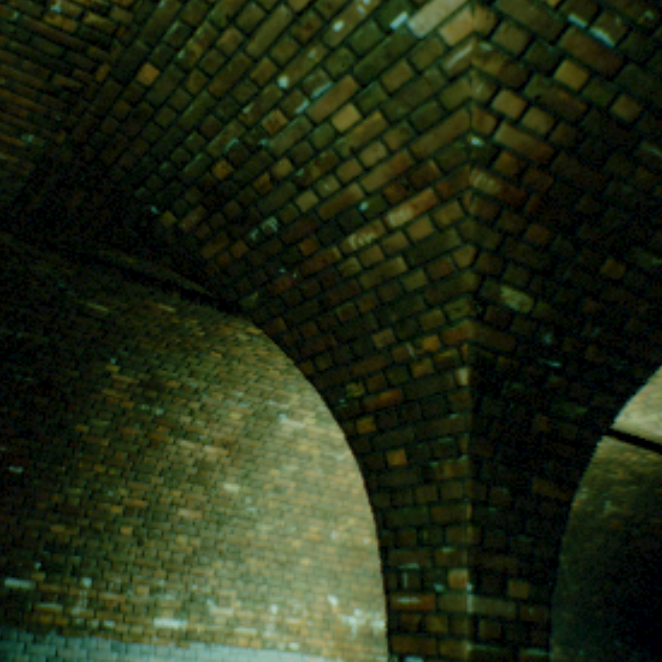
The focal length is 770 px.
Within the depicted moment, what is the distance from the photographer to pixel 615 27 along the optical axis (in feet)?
9.68

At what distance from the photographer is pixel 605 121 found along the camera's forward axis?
3.20 m

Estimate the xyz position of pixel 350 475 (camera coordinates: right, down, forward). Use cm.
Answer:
(14, 162, 863)

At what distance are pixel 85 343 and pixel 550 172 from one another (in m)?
4.45

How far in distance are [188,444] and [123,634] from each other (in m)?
1.97

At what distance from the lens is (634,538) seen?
1125 centimetres

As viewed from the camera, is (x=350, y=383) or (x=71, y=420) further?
(x=71, y=420)

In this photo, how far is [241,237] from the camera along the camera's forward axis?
13.3ft

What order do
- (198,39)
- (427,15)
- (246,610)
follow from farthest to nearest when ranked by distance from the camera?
1. (246,610)
2. (198,39)
3. (427,15)

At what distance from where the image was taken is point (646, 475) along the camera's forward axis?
9624mm

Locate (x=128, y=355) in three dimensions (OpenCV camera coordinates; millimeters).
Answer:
(-1838, 224, 6668)

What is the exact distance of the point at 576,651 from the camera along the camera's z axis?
36.2ft

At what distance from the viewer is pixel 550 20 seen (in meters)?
2.85

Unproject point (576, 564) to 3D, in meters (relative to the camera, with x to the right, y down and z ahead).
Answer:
(3.18, 3.17, 10.97)

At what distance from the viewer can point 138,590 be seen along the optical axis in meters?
7.45

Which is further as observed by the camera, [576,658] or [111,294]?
[576,658]

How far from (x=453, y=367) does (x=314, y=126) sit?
3.93 feet

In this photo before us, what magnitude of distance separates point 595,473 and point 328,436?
11.9ft

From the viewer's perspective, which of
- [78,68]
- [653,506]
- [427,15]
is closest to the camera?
[427,15]

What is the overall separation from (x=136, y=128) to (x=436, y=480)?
2.24 meters

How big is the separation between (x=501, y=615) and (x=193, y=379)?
13.9ft

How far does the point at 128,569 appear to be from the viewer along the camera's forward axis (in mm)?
7425

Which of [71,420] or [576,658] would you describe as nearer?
[71,420]
